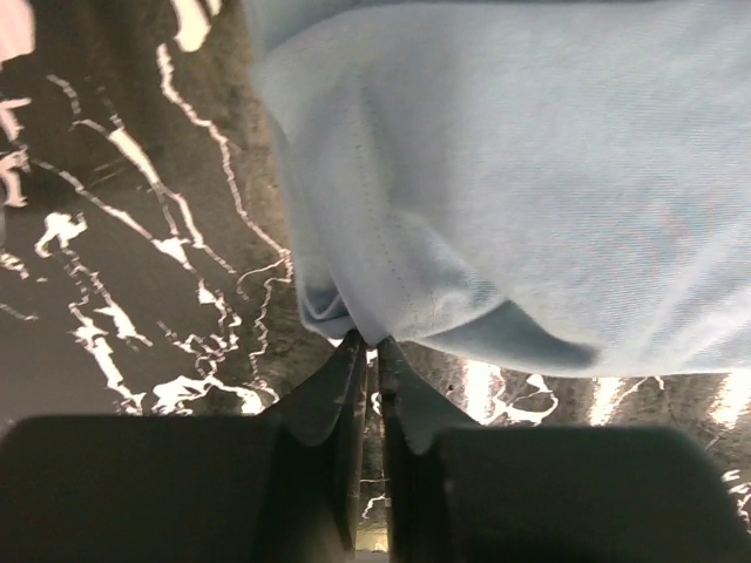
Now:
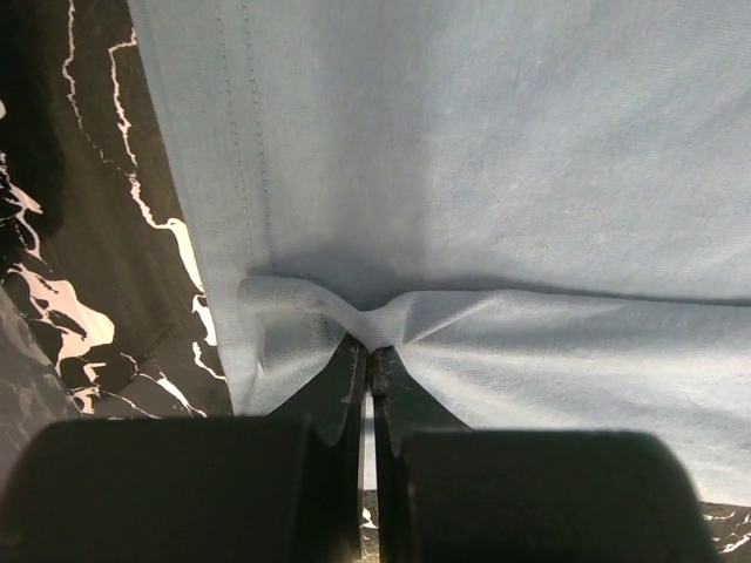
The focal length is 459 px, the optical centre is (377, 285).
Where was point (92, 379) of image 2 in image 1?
[13, 134]
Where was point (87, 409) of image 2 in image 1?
[13, 200]
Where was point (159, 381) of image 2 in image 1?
[113, 135]
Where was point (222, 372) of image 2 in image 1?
[205, 111]
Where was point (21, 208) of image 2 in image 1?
out of view
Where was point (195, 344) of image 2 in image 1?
[162, 50]
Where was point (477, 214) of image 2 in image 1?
out of view
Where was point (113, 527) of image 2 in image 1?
on the gripper
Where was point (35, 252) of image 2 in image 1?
out of view
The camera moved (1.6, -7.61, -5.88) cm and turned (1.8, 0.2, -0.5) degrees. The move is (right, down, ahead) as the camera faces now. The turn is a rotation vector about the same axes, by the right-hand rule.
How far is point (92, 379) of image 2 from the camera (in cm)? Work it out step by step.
In image 1: (13, 134)
Lens distortion: small
Corrected for the turn = (13, 134) rotated by (-1.8, -0.2, 0.5) degrees = (15, 146)
Disparity in y = 146 - 379 = -233 px
Pixels from centre = 146 - 285 = -139 px
Depth = (focal length × move down - pixels from centre × move ahead) / disparity = (459 × (-7.61) - (-139) × (-5.88)) / (-233) = (-3492.99 - 817.32) / (-233) = -4310.31 / (-233) = 18.5 cm
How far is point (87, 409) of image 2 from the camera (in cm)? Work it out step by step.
In image 1: (13, 200)
Lens distortion: small
Corrected for the turn = (13, 200) rotated by (-1.8, -0.2, 0.5) degrees = (13, 211)
Disparity in y = 211 - 409 = -198 px
Pixels from centre = 211 - 285 = -74 px
Depth = (focal length × move down - pixels from centre × move ahead) / disparity = (459 × (-7.61) - (-74) × (-5.88)) / (-198) = (-3492.99 - 435.12) / (-198) = -3928.11 / (-198) = 19.8 cm
